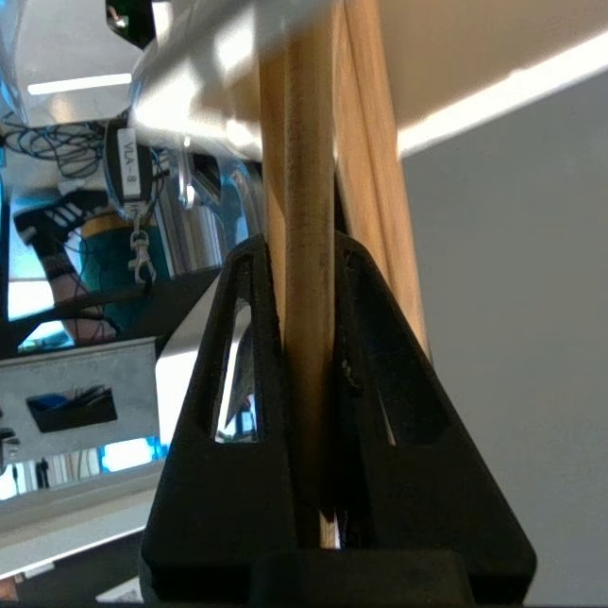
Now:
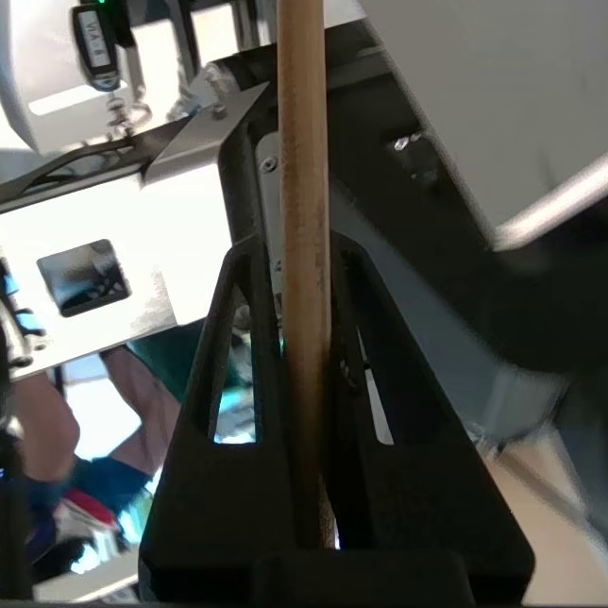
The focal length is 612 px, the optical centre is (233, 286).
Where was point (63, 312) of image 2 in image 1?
[42, 432]
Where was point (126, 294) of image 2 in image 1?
[110, 422]
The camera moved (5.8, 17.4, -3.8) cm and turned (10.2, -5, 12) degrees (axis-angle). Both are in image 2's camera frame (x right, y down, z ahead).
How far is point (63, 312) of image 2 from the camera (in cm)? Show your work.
In image 1: (42, 432)
Lens distortion: small
Corrected for the turn = (42, 432) rotated by (-10.2, 5, -12) degrees = (136, 582)
Shift in y = 582 - 312 = 270 px
Pixels from centre = 582 - 286 = 296 px
Depth = (focal length × move down - pixels from centre × move ahead) / shift = (612 × 17.4 - 296 × (-3.8)) / 270 = (10648.8 - (-1124.8)) / 270 = 11773.6 / 270 = 43.6 cm
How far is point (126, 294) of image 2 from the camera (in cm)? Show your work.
In image 1: (110, 422)
Lens distortion: small
Corrected for the turn = (110, 422) rotated by (-10.2, 5, -12) degrees = (203, 558)
Shift in y = 558 - 294 = 264 px
Pixels from centre = 558 - 286 = 272 px
Depth = (focal length × move down - pixels from centre × move ahead) / shift = (612 × 17.4 - 272 × (-3.8)) / 264 = (10648.8 - (-1033.6)) / 264 = 11682.4 / 264 = 44.3 cm
